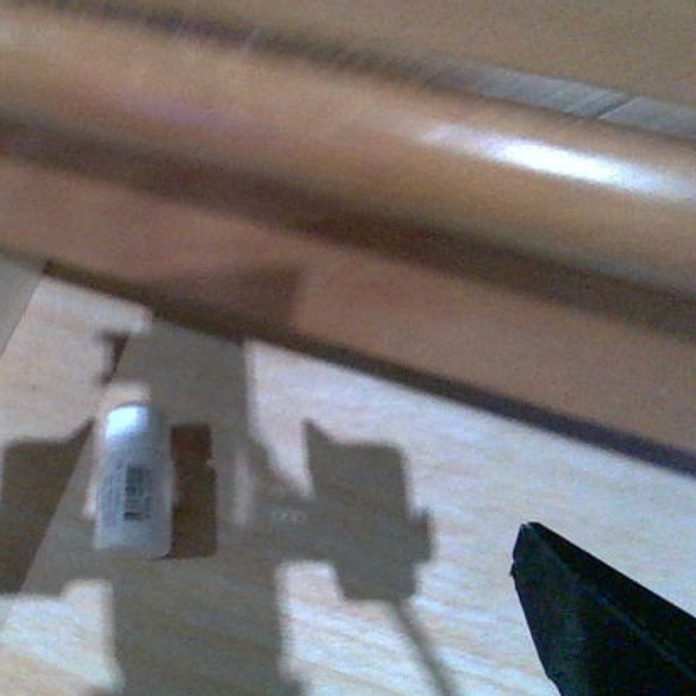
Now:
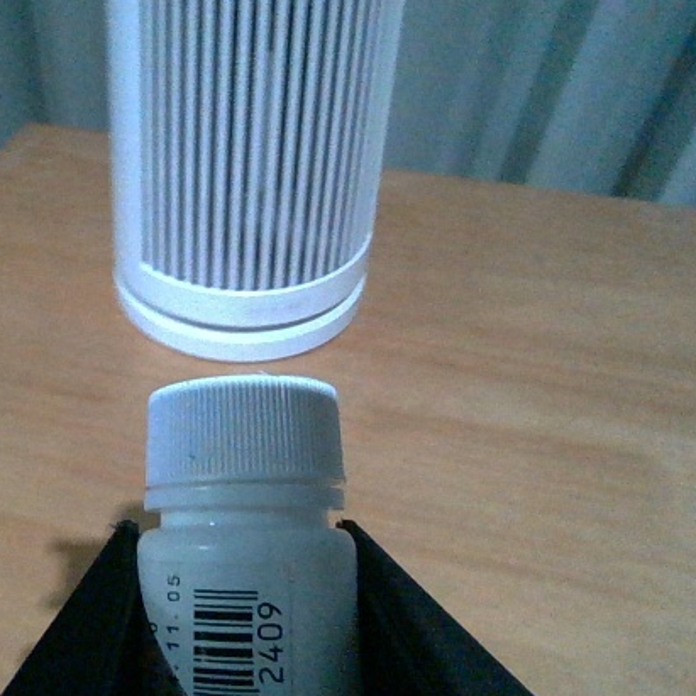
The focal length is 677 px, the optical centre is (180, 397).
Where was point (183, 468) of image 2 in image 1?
moved
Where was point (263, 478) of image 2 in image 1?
moved
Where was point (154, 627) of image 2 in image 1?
moved
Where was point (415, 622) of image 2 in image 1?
on the gripper
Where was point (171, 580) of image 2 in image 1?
moved
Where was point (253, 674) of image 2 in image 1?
moved
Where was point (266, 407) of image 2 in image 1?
moved
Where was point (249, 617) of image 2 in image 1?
moved
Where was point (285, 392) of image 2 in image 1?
moved
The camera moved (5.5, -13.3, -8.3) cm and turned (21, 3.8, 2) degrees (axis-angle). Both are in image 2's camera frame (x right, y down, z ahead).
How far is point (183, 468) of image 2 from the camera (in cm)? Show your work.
Same point in image 1: it moved, so can't triangulate
Depth by eye ≈ 8.6 cm
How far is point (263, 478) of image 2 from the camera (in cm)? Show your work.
Same point in image 1: it moved, so can't triangulate
Depth by eye ≈ 8.2 cm
